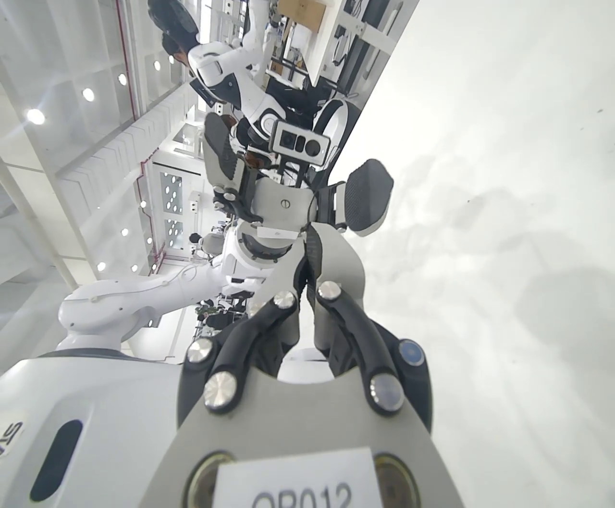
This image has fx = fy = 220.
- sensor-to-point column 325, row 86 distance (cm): 176.1
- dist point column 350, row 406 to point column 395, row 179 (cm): 32.4
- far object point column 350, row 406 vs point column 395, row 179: point column 395, row 179
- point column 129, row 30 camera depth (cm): 361.4
